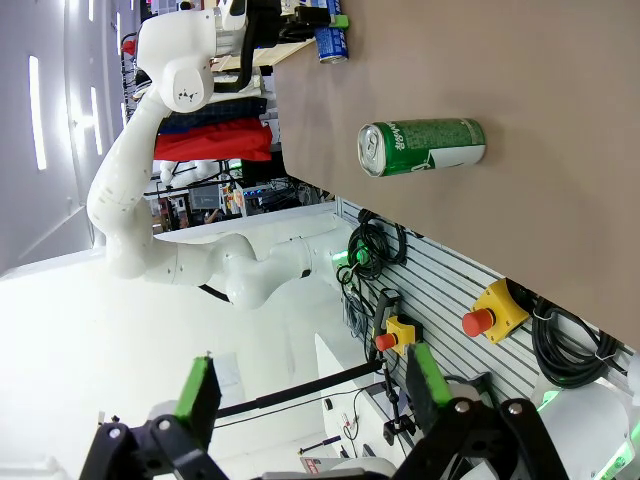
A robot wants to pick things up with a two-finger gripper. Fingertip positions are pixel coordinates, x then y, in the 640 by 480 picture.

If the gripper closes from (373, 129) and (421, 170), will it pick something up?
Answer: Yes

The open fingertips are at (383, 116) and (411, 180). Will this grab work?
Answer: Yes

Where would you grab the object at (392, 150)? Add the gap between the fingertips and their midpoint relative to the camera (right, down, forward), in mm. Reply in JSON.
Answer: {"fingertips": [[392, 111], [401, 183]], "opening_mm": 72, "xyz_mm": [76, -97, 335]}

